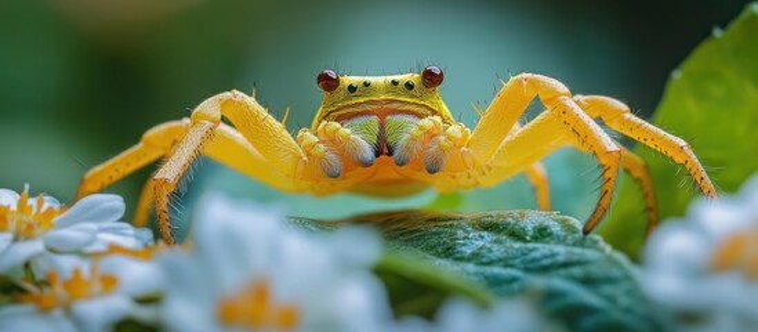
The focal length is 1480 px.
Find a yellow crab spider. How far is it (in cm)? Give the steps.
Location: (398, 144)
Edges: (83, 177), (679, 139)
Apparent size = sqrt((679 - 83)**2 + (177 - 139)**2) = 597 px
True size ~ 2.1 cm
Distance from the camera = focal length * true size / apparent size = 1480 * 2.1 / 597 = 5.2 cm
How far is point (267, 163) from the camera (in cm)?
5.5
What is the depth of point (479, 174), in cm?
5.4
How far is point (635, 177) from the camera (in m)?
0.049
